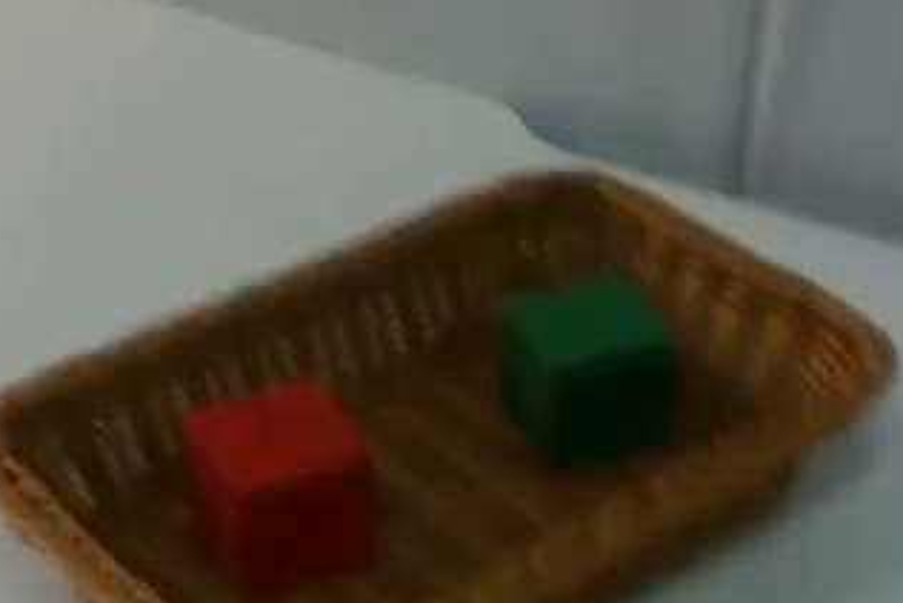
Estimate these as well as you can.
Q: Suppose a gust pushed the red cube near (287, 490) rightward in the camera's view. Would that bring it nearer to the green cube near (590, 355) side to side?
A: Yes
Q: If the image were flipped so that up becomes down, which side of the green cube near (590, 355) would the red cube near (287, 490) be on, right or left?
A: Left
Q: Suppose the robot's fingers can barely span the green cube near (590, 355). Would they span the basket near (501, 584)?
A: No
